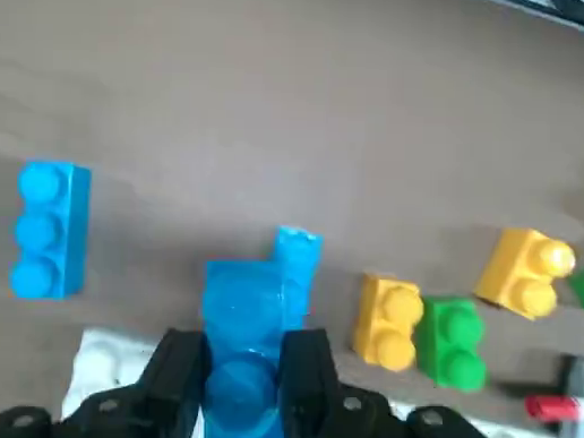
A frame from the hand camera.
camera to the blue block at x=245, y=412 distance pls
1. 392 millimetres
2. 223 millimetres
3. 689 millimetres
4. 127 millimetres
4.

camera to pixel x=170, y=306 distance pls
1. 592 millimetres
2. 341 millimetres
2.

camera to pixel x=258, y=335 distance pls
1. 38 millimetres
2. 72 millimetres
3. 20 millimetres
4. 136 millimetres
4.

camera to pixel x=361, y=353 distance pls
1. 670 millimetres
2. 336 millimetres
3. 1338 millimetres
2.

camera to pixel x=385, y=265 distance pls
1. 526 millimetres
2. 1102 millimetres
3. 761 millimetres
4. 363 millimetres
4.

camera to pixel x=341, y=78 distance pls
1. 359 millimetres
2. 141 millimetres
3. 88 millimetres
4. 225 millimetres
1.

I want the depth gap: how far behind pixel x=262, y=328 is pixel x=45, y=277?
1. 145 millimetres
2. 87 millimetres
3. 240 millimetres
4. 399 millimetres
1.

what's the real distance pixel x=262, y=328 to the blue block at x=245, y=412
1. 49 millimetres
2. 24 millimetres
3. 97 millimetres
2.

